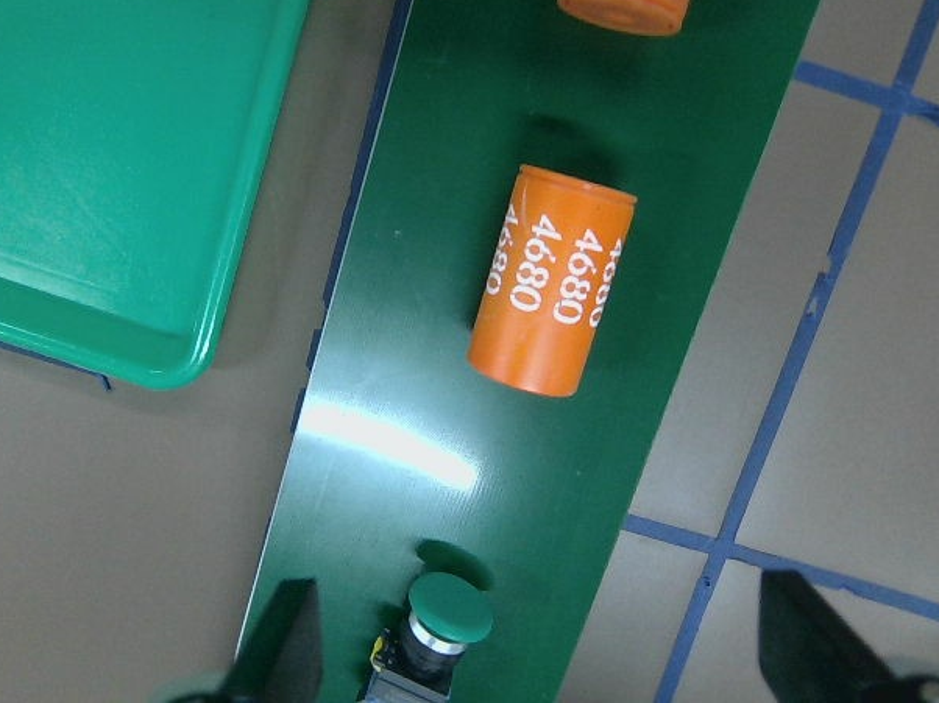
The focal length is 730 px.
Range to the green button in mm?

Its depth is about 315 mm.

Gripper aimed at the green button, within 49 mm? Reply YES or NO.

NO

